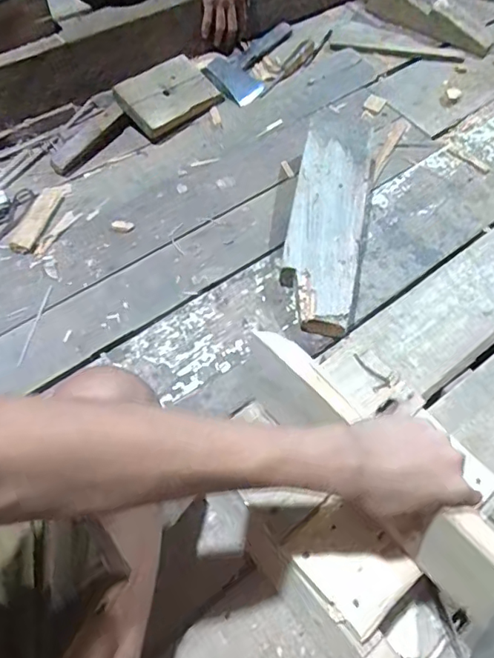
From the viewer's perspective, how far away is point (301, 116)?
980 mm

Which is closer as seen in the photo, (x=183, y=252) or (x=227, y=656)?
(x=227, y=656)

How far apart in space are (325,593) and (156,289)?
0.47 m

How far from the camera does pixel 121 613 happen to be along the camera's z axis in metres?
0.43

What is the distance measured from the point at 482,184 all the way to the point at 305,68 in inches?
16.37

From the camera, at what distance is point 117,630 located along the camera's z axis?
0.42 meters

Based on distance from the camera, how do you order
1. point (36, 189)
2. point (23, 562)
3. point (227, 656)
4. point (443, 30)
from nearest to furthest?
1. point (23, 562)
2. point (227, 656)
3. point (36, 189)
4. point (443, 30)

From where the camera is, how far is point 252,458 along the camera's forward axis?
337 mm

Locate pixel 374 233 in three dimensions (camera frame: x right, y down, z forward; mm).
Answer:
(206, -153, 848)

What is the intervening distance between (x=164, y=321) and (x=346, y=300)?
0.839 ft

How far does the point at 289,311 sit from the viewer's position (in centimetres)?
76.4

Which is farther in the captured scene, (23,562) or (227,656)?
(227,656)

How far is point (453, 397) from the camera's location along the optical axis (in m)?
0.72

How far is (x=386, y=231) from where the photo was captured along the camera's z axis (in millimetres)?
855

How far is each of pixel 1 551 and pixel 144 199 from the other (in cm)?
59.9

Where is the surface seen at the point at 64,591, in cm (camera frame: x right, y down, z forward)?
(-13.9, 19.9, 40.0)

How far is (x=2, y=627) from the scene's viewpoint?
38.6 centimetres

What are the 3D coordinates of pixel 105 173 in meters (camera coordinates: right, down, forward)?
(-0.240, -0.266, 0.898)

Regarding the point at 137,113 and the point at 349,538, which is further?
the point at 137,113

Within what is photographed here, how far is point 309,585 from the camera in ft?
1.55

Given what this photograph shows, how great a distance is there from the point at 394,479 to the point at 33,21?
2.871 ft

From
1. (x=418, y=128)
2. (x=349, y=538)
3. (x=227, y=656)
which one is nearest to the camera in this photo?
(x=349, y=538)

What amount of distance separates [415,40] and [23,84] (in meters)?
0.81
